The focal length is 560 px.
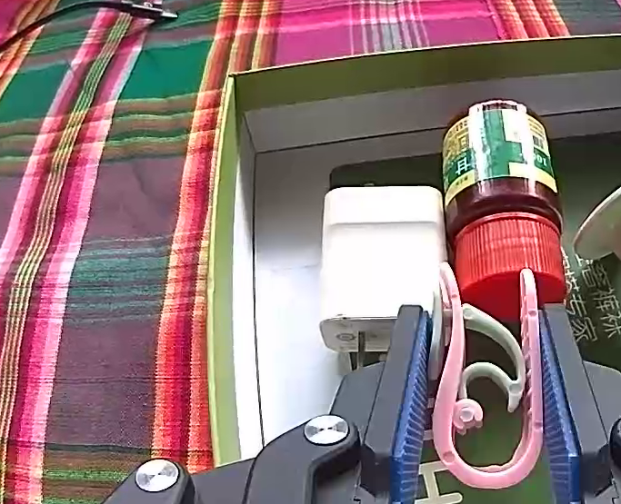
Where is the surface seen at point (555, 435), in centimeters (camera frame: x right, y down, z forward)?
(3.8, 3.2, 8.3)

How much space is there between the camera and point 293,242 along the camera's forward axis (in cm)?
17.1

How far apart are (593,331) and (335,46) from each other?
0.505 feet

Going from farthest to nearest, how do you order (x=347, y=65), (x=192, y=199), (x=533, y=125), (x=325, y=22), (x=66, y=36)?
(x=66, y=36)
(x=325, y=22)
(x=192, y=199)
(x=347, y=65)
(x=533, y=125)

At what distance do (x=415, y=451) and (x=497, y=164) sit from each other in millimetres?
80

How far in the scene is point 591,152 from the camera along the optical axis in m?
0.173

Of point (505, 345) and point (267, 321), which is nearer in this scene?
point (505, 345)

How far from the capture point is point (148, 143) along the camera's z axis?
205 millimetres

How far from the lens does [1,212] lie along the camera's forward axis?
19.9 centimetres

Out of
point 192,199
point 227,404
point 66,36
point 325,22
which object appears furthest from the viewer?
point 66,36

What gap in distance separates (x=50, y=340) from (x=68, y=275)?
23 mm

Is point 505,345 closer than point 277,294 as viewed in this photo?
Yes

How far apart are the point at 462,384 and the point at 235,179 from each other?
0.085 metres

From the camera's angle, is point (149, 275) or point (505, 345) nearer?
point (505, 345)

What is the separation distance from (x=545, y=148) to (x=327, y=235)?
0.064 meters

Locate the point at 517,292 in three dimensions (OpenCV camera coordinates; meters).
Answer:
(0.048, 0.010, 0.125)

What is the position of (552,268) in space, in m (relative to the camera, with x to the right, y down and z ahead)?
(0.056, 0.005, 0.123)

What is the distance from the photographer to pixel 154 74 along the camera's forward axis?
229mm

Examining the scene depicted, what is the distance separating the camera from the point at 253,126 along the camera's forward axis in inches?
7.20

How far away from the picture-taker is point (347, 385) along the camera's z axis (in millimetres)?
99

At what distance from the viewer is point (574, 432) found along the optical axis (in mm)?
75

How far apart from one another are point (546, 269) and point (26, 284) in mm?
163

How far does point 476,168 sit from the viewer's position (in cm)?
14.0
